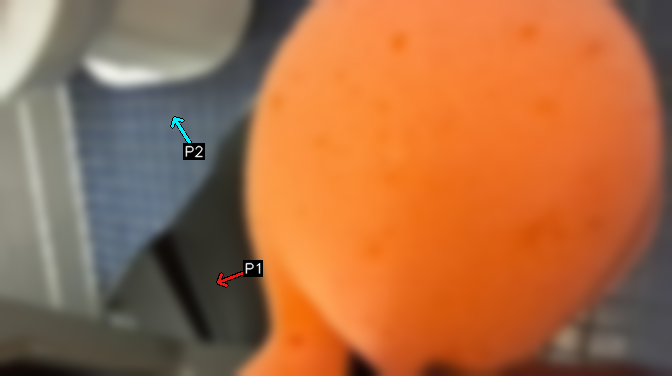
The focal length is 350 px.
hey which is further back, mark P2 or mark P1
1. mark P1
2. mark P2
2.
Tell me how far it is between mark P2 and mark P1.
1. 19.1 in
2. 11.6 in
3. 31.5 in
1.
